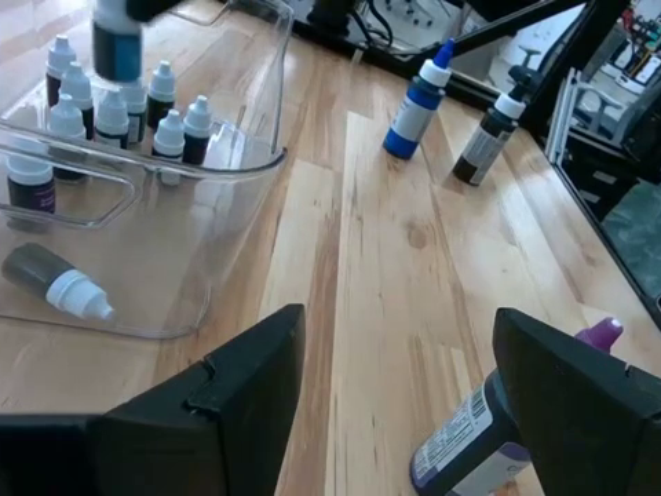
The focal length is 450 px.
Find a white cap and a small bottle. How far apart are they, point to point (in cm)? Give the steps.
White cap: pixel (76, 295), depth ≈ 19.1 cm
Small bottle: pixel (36, 269), depth ≈ 19.0 cm
Offset across the image ≈ 2.0 cm
Depth offset = 19.1 - 19.0 = 0.1 cm
Distance = √(offset across the image² + depth offset²) = √(2.0² + 0.1²) = 2.0 cm
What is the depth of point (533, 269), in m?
0.404
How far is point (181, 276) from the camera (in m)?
0.194
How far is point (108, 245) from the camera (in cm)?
17.6
